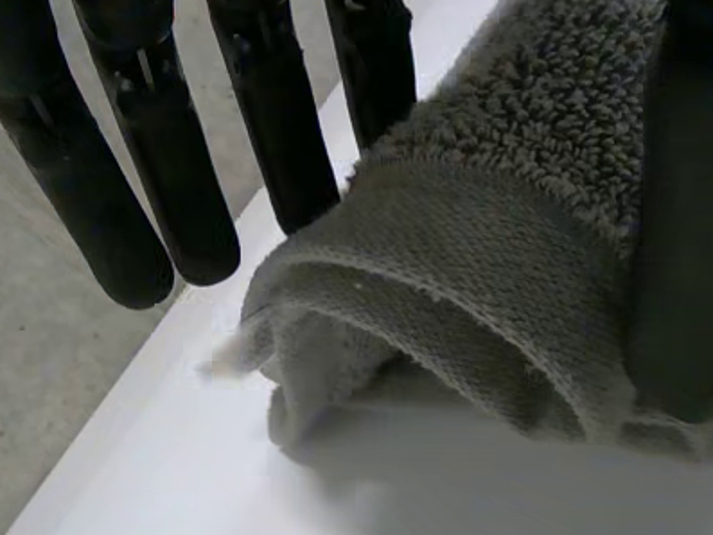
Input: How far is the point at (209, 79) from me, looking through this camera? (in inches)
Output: 26.5 in
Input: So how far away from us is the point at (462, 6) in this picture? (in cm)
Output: 63.9 cm
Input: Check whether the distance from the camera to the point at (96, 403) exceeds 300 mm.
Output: yep
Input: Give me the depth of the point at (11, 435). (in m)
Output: 0.557 m
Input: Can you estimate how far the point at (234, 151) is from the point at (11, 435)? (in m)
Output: 0.317 m
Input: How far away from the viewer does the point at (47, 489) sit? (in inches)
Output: 21.1 in
